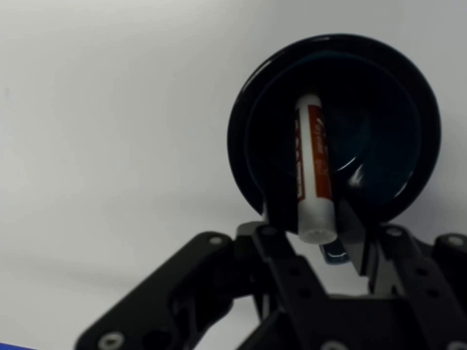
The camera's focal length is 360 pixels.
How much jaw opening does the marker at column 316, row 207 require?
=> About 0.7 inches
